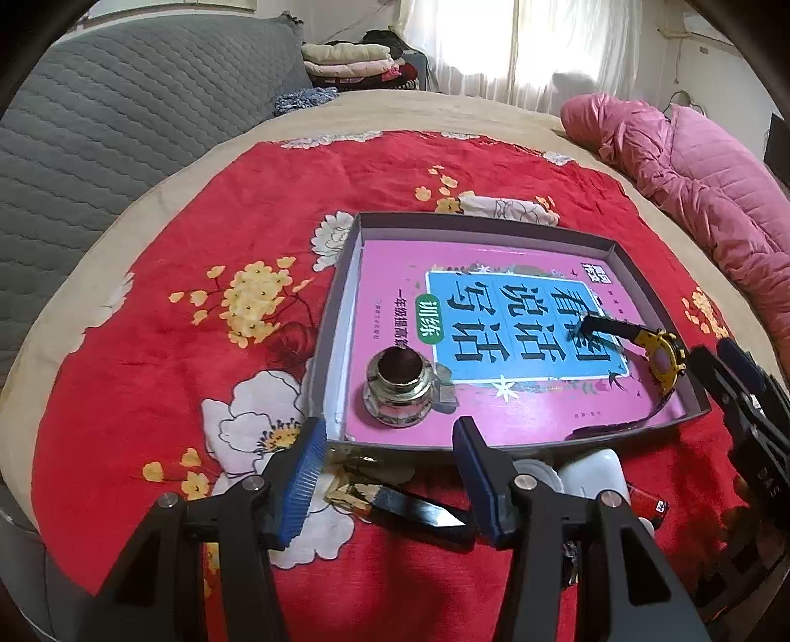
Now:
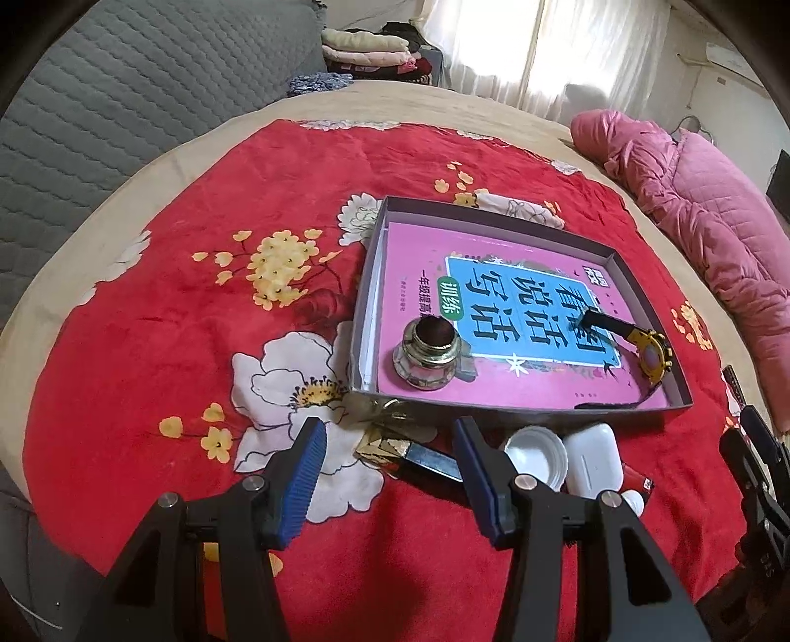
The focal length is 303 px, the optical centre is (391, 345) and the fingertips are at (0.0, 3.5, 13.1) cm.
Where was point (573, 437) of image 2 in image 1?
[570, 467]
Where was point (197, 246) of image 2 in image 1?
[174, 285]
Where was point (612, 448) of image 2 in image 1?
[616, 474]
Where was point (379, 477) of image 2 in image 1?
[349, 522]
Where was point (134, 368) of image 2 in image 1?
[119, 413]
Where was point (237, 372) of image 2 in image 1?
[206, 418]
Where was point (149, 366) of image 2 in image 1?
[132, 411]
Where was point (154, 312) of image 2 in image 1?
[135, 356]
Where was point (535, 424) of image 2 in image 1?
[526, 457]
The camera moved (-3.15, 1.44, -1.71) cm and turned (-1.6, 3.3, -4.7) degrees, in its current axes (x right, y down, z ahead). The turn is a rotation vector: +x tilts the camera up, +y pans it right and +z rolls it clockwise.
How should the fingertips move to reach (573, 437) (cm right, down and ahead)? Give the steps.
In image 1: (570, 467)
Lens distortion: too large to triangulate
Depth ≈ 17.3 cm
Right of the camera ≈ 12.4 cm
Down from the camera ≈ 6.3 cm
From the fingertips = (right, down, depth) − fingertips = (12.4, 6.3, 17.3) − (0.0, 3.5, 13.1) = (12.4, 2.8, 4.2) cm
Between the fingers? no
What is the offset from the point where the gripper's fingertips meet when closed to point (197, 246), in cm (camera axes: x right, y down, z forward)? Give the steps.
In image 1: (174, 285)
Lens distortion: too large to triangulate
Depth ≈ 24.4 cm
Right of the camera ≈ -19.3 cm
Down from the camera ≈ -9.8 cm
From the fingertips = (right, down, depth) − fingertips = (-19.3, -9.8, 24.4) − (0.0, 3.5, 13.1) = (-19.3, -13.3, 11.3) cm
Between the fingers? no
